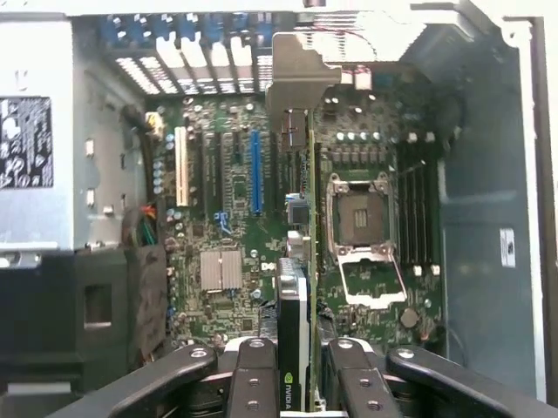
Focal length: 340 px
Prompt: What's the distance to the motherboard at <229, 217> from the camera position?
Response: ~0.383 meters.

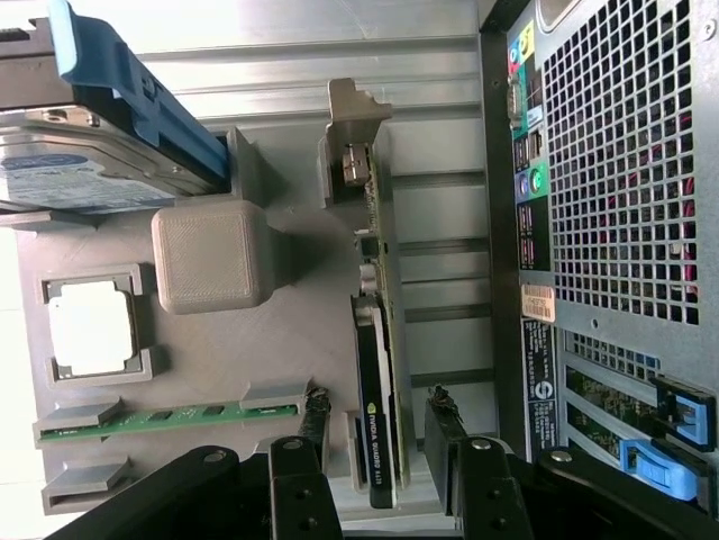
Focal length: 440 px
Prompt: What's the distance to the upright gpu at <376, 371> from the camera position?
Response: ~0.183 meters.

